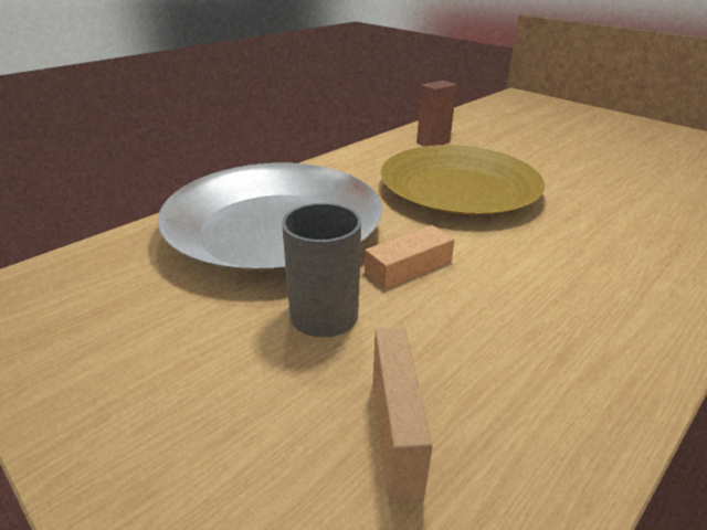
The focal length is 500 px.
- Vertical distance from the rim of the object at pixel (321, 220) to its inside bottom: 96 mm
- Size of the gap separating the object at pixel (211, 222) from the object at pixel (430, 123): 221 mm
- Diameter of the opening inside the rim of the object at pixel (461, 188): 214 mm
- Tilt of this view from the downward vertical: 56 degrees
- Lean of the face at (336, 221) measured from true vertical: 0 degrees
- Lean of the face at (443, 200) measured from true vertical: 90 degrees
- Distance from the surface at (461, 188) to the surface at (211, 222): 338 mm
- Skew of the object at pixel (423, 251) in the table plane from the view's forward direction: 55 degrees
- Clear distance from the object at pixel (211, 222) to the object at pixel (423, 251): 10 mm
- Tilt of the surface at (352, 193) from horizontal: 36 degrees
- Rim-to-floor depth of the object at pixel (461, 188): 22 mm
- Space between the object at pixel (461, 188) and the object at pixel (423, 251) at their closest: 47 mm
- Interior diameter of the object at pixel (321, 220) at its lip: 61 mm
